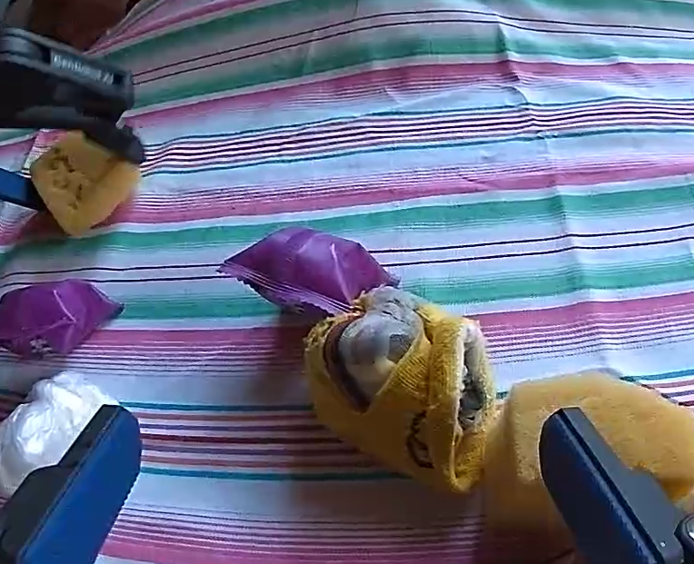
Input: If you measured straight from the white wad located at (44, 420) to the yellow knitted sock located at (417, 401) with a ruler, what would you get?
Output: It's about 0.145 metres.
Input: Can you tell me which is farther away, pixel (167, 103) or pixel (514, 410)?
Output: Pixel (167, 103), it's more distant.
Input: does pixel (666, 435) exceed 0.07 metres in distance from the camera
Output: yep
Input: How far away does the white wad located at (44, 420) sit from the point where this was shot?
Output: That's 0.196 metres.
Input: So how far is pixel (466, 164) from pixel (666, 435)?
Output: 0.197 metres
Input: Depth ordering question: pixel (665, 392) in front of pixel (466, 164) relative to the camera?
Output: yep
